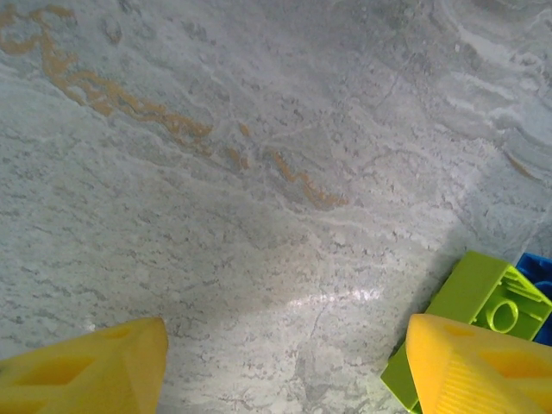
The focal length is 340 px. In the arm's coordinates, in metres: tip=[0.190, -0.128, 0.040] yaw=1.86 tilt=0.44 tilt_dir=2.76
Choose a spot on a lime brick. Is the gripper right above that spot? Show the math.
Lime brick: at (474, 289)
Where the gripper would land: (261, 296)
Error right in the image ≈ 0.076 m
Error up in the image ≈ 0.000 m
Image right, in the arm's axes = (cos(yaw), sin(yaw)) = (cos(1.86), sin(1.86)) = (-0.285, 0.958)
Image up, in the arm's axes = (-sin(yaw), cos(yaw)) = (-0.958, -0.285)
Move = error right × image right + error up × image up = 0.076 × (-0.285, 0.958) + 0.000 × (-0.958, -0.285) = (-0.022, 0.073) m
Target = tip + move = (0.190, -0.128) + (-0.022, 0.073) = (0.168, -0.055) m
Distance to move = √((-0.022)² + 0.073²) = 0.076 m
Lined up (within 0.02 m)? 0.076 ≥ 0.02, so no
